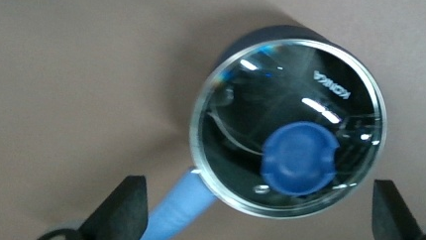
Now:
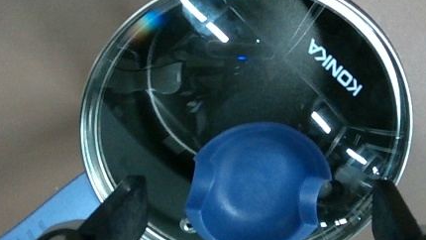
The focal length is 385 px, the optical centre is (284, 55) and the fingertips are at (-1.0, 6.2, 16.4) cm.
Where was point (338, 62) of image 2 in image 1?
[333, 81]
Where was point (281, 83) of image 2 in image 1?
[302, 97]
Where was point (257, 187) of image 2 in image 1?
[299, 157]
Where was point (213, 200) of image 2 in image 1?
[277, 168]
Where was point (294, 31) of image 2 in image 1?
[305, 65]
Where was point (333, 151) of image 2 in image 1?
[340, 133]
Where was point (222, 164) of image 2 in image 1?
[278, 148]
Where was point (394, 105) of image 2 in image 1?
[371, 101]
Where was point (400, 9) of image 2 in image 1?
[373, 33]
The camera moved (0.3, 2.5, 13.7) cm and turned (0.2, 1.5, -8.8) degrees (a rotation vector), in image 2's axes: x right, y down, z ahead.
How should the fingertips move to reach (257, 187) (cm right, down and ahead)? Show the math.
In image 1: (299, 157)
Lens distortion: small
Without the rotation = (299, 157) rotated by (-0.2, -1.5, 8.8) degrees = (273, 159)
Parallax in y = 159 - 187 = -28 px
Pixels from centre = 159 - 55 = 104 px
Depth = (focal length · move down - pixels from centre · move ahead) / parallax = (385 · 2.5 - 104 · 13.7) / (-28) = (962.5 - 1424.8) / (-28) = -462.3 / (-28) = 16.5 cm
Right of the camera = (x - centre x) · depth / focal length = (257 - 284) · 16.5 / 385 = -1.2 cm
Down from the camera = (y - centre y) · depth / focal length = (187 - 55) · 16.5 / 385 = 5.7 cm
From the fingertips = (right, down, depth) - fingertips = (-1.2, 5.7, 16.5) - (-1.0, 6.2, 16.4) = (-0.2, -0.5, 0.1) cm
Would closing now pinch that exact spot? yes
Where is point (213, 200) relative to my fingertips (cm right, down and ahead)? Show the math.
In image 1: (277, 168)
Lens distortion: small
Without the rotation = (277, 168) rotated by (-0.2, -1.5, 8.8) degrees = (250, 166)
Parallax in x = 250 - 213 = 37 px
Pixels from centre = 250 - 284 = -34 px
Depth = (focal length · move right - pixels from centre · move ahead) / parallax = (385 · 0.3 - (-34) · 13.7) / 37 = (115.5 - (-465.8)) / 37 = 581.3 / 37 = 15.7 cm
Right of the camera = (x - centre x) · depth / focal length = (213 - 284) · 15.7 / 385 = -2.9 cm
Down from the camera = (y - centre y) · depth / focal length = (200 - 55) · 15.7 / 385 = 5.9 cm
From the fingertips = (right, down, depth) - fingertips = (-2.9, 5.9, 15.7) - (-1.0, 6.2, 16.4) = (-1.9, -0.3, -0.7) cm
Would closing now pinch that exact spot? yes
